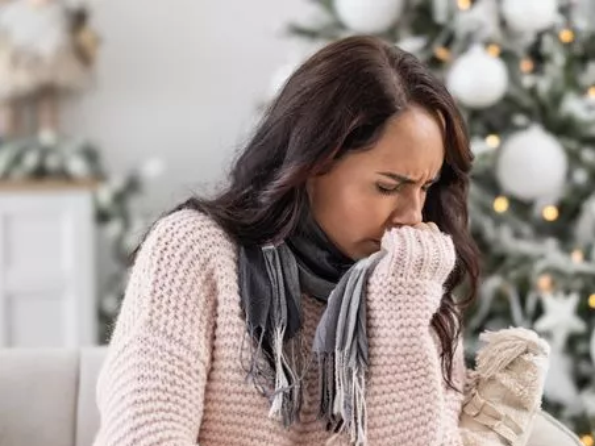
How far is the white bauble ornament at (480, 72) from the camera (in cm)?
307.8
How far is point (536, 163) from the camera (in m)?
3.11
